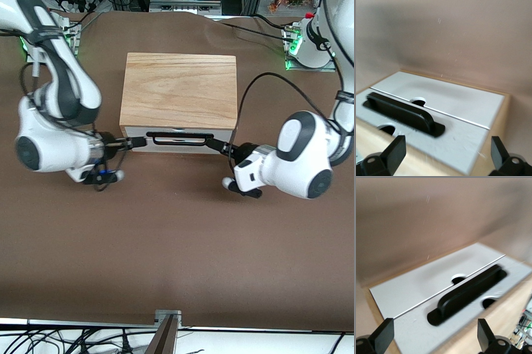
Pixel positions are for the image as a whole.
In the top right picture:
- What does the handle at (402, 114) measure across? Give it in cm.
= 3.7
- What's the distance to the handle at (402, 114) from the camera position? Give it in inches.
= 10.4
